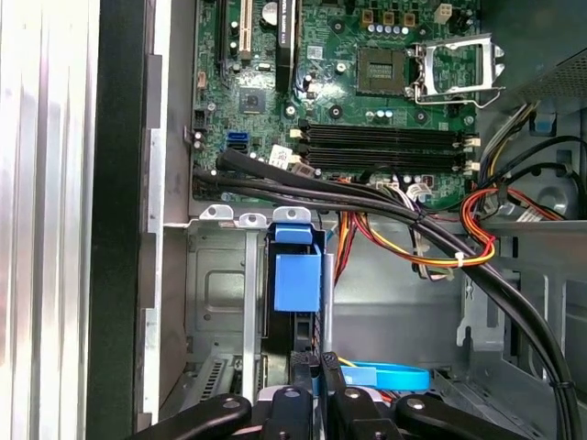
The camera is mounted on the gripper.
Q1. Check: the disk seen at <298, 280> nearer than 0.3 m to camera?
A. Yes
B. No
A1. A. Yes

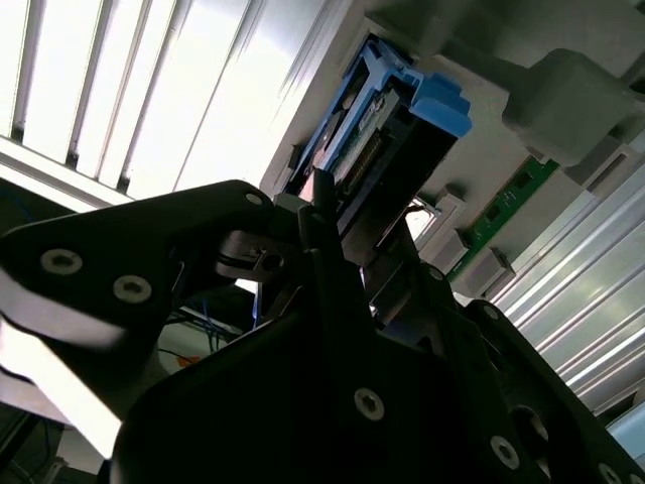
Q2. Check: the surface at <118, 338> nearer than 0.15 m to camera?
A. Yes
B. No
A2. A. Yes

